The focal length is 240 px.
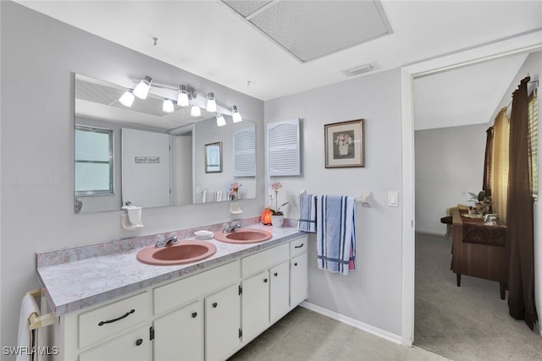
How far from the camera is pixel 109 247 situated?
5.13ft

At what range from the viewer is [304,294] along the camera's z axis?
2.40 m

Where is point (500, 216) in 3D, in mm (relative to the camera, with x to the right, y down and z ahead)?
(2877, 457, 3055)

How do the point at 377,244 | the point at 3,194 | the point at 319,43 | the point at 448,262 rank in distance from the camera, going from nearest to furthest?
the point at 3,194
the point at 319,43
the point at 377,244
the point at 448,262

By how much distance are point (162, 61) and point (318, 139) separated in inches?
59.0

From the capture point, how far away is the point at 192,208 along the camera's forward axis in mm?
2068

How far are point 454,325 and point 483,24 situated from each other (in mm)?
2374

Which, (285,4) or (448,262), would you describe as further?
(448,262)

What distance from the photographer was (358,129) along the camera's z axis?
215 centimetres

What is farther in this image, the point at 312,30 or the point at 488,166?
the point at 488,166

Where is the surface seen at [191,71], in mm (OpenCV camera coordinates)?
(-656, -905, 2016)

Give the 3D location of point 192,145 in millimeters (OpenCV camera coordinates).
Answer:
(-662, -293, 2055)

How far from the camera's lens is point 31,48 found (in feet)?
4.32

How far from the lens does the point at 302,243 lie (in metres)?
2.37

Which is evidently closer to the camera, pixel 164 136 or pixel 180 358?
pixel 180 358

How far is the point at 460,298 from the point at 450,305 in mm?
247

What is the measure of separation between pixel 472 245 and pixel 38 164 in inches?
156

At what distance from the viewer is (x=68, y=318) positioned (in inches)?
38.2

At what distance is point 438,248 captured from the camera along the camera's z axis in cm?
454

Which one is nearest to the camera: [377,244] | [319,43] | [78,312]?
[78,312]

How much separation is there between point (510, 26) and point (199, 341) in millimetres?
2654

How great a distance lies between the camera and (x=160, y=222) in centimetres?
185

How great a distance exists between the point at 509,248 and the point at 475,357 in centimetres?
122
